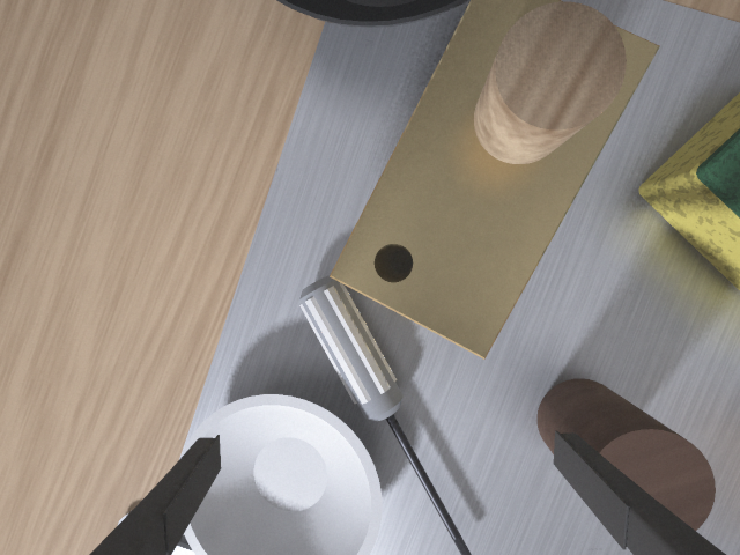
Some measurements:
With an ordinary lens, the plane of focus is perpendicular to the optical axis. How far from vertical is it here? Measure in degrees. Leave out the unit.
84
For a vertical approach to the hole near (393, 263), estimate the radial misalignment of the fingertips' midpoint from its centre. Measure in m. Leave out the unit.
0.05
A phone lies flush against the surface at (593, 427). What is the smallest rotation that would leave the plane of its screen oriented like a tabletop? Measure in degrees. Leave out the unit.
90
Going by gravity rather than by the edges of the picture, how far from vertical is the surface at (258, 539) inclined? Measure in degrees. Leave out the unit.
51
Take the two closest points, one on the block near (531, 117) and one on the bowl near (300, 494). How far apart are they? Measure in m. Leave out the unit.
0.05
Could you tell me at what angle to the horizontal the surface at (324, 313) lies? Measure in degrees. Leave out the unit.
7
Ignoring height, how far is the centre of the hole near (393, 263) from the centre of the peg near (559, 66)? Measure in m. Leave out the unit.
0.05
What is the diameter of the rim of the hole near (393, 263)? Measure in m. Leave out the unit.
0.01
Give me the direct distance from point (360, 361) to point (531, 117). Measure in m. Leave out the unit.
0.11
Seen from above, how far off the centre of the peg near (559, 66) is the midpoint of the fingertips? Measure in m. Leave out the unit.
0.09
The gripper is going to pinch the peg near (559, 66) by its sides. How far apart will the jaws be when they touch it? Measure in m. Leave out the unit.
0.02
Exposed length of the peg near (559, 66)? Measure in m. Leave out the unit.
0.03
